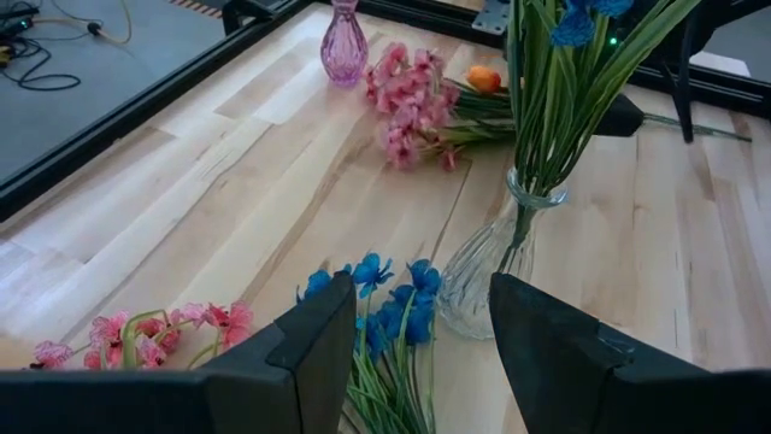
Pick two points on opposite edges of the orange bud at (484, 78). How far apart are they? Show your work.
Real span ≈ 4.2 cm
Endpoints: (466, 78), (500, 78)
Apparent span = 500 - 466 = 34 px
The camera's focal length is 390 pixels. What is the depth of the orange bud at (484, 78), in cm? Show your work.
Distance from the camera = focal length × real span / apparent span = 390 × 4.2 / 34 = 48.2 cm
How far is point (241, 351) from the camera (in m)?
0.06
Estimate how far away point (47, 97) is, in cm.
183.2
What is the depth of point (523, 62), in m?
0.18
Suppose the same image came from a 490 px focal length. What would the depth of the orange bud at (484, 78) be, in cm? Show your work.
Distance from the camera = focal length × real span / apparent span = 490 × 4.2 / 34 = 60.5 cm
